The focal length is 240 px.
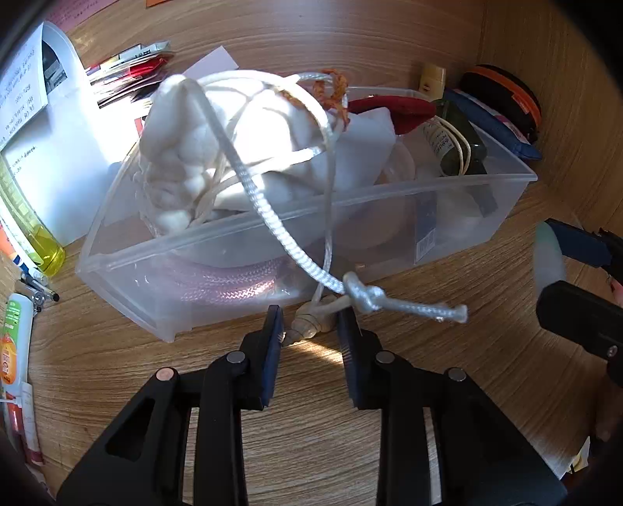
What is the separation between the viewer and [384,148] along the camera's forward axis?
0.084m

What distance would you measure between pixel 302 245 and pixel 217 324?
7.8 cm

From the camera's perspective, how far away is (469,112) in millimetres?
247

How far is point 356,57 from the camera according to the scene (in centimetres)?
25.1

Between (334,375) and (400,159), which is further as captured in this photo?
(400,159)

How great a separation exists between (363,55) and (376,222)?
314 millimetres

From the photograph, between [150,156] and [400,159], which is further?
[400,159]

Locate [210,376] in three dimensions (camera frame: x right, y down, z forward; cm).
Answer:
(-3.3, 4.1, 6.6)

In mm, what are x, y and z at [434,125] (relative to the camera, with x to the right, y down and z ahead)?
(90, -92, 140)

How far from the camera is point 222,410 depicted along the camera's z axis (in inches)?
2.04

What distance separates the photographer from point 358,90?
0.605 feet

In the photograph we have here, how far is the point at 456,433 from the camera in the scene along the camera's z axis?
0.040 m

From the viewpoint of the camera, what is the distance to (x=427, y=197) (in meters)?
0.089

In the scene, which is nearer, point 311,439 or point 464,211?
point 311,439

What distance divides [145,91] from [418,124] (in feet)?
0.730

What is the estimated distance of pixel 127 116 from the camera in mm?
135

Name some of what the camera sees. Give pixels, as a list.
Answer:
- knotted cord (366,300)
